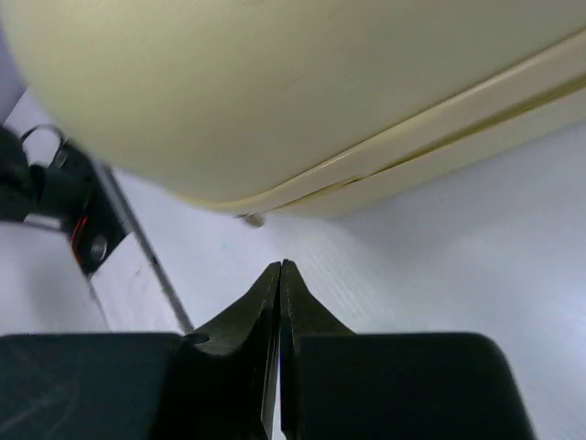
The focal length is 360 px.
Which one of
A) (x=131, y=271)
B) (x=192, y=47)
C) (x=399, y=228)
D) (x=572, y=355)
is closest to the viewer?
(x=192, y=47)

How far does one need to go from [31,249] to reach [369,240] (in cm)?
49.5

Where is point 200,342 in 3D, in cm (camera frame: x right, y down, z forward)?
(-1.8, 2.2, 6.8)

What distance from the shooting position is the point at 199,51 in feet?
0.324

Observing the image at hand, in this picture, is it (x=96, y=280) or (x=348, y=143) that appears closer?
(x=348, y=143)

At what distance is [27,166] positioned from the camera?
0.360 meters

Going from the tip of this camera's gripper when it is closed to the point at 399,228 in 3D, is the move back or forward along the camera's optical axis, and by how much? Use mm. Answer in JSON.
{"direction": "forward", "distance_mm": 118}

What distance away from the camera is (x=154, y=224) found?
397mm

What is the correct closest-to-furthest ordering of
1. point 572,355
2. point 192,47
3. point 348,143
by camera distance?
point 192,47
point 348,143
point 572,355

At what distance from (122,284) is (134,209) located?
86 millimetres

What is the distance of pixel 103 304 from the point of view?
1.348ft

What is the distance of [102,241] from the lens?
42.8 centimetres

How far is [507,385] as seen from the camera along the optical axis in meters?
0.031

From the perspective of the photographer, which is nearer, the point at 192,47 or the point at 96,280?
the point at 192,47

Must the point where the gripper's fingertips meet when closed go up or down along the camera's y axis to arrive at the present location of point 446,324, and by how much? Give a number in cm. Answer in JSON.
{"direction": "down", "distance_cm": 4.9}

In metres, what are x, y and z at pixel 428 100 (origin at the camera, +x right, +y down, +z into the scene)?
(0.042, -0.038, 0.113)

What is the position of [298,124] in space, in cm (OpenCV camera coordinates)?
(0.1, -3.1, 11.5)

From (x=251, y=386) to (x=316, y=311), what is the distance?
4.0 cm

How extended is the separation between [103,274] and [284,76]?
0.398m

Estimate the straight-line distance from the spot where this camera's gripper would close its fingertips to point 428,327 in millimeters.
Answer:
146

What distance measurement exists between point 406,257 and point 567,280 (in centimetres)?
9.5

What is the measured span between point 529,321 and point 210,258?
0.860 ft

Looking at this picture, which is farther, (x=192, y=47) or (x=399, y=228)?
(x=399, y=228)

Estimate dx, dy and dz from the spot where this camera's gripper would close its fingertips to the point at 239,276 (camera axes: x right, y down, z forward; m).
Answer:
(-0.045, 0.030, 0.181)

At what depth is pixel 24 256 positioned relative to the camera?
52.0 cm

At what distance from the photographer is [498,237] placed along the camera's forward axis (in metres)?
0.234

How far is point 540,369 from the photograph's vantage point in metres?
0.212
